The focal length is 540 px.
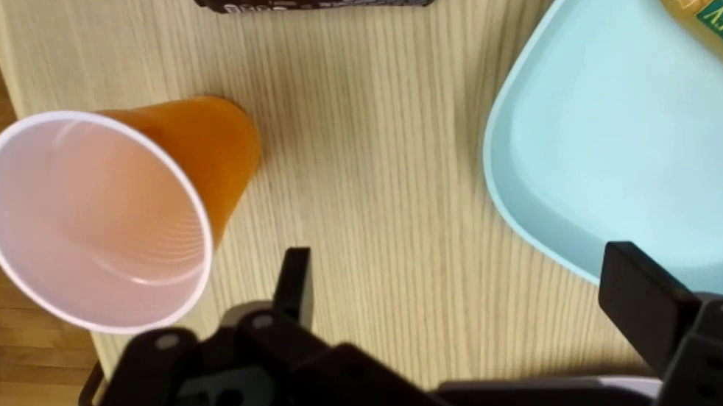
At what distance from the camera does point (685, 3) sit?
238 millimetres

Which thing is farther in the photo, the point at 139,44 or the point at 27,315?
the point at 27,315

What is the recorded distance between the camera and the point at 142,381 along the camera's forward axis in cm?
9.6

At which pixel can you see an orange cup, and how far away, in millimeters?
(221, 151), 242 millimeters

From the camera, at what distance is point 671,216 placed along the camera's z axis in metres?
0.290

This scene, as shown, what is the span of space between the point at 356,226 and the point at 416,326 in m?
0.076

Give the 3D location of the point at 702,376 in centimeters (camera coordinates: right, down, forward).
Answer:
(5.6, 2.8, 8.9)

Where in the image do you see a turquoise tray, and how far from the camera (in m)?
(617, 151), 0.282 m

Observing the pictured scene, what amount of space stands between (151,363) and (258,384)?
2.3 centimetres

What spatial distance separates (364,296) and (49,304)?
173 mm

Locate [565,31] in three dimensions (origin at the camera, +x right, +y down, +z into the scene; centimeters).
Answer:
(9.9, -8.3, 26.4)

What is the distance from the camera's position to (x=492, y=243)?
0.309 meters

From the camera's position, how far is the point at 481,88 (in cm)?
27.9

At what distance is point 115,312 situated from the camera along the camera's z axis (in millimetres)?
225

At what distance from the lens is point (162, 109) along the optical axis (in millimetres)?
236

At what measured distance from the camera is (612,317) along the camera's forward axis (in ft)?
0.506

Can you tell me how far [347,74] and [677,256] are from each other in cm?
20.5

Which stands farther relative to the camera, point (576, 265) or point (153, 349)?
point (576, 265)

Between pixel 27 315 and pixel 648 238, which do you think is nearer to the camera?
pixel 648 238
